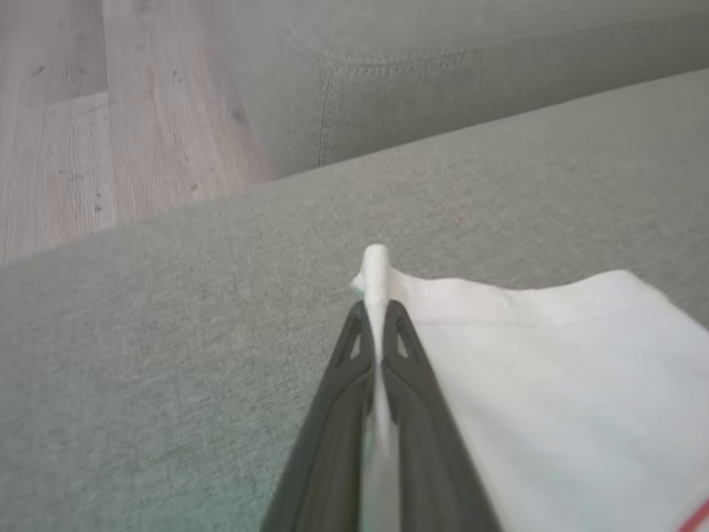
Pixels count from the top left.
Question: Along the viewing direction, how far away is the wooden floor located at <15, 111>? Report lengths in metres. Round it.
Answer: 0.76

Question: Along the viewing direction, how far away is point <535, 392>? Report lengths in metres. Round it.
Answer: 0.11

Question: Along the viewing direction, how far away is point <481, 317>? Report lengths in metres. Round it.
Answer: 0.13

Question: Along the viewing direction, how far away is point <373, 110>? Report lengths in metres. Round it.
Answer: 0.30

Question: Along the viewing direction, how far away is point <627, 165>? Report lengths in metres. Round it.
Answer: 0.17

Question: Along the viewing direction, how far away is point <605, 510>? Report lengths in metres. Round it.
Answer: 0.09

